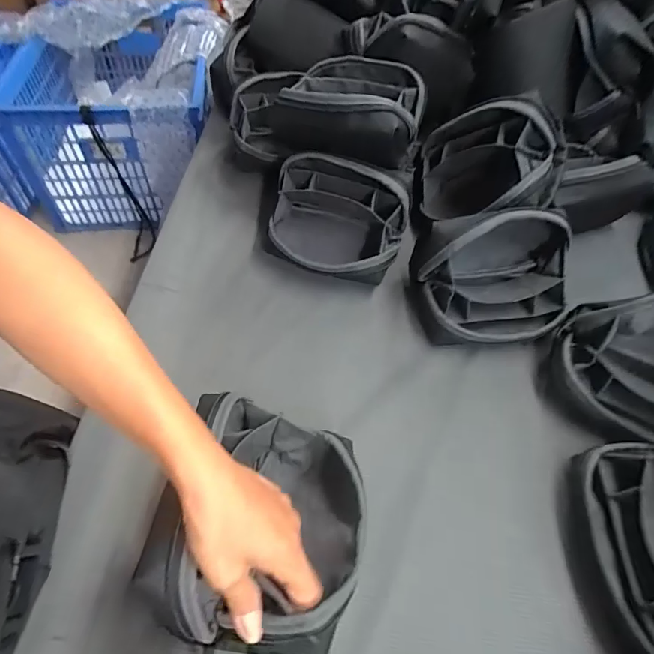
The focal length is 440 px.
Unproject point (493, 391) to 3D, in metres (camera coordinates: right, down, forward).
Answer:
(0.184, 0.070, 0.495)

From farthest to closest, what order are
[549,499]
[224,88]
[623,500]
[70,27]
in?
[70,27] → [224,88] → [549,499] → [623,500]

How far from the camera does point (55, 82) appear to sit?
6.659 ft

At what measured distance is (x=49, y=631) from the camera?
0.338 meters

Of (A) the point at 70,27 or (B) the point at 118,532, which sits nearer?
(B) the point at 118,532

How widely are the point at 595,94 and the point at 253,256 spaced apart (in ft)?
1.756

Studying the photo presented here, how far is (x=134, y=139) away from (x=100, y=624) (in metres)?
1.598

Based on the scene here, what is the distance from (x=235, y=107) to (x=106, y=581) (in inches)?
24.51

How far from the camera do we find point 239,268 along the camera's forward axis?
22.84 inches

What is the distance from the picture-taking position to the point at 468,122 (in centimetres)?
54.7

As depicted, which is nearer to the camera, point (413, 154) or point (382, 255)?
point (382, 255)

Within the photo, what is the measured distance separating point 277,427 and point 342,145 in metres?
0.346

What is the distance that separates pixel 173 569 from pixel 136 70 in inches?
110.06

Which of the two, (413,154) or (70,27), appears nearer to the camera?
(413,154)

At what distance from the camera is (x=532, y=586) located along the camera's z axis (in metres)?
0.433

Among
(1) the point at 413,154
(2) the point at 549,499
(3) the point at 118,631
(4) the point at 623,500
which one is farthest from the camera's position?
(1) the point at 413,154

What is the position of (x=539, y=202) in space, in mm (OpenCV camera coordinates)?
(246, -146, 509)

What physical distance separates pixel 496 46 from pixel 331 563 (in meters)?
0.683

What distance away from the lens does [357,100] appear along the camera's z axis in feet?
1.542

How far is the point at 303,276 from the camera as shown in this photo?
1.855ft

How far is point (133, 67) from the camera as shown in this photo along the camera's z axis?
2.351 metres

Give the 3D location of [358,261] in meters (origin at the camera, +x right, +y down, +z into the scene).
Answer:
(0.036, -0.078, 0.512)

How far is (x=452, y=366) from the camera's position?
504 millimetres
